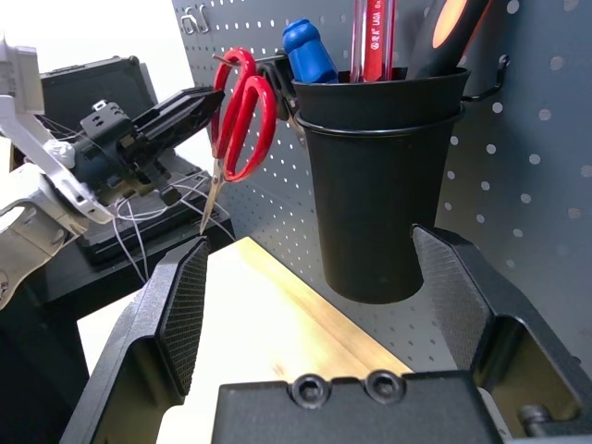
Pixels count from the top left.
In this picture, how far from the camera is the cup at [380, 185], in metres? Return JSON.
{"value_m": 0.161}
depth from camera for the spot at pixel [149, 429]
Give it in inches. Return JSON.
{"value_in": 3.3}
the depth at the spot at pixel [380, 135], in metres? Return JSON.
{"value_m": 0.148}
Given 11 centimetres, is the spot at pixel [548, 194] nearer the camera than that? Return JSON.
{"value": false}
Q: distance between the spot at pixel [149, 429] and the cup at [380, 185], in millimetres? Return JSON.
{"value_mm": 125}
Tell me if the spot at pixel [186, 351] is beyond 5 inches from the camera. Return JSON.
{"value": false}
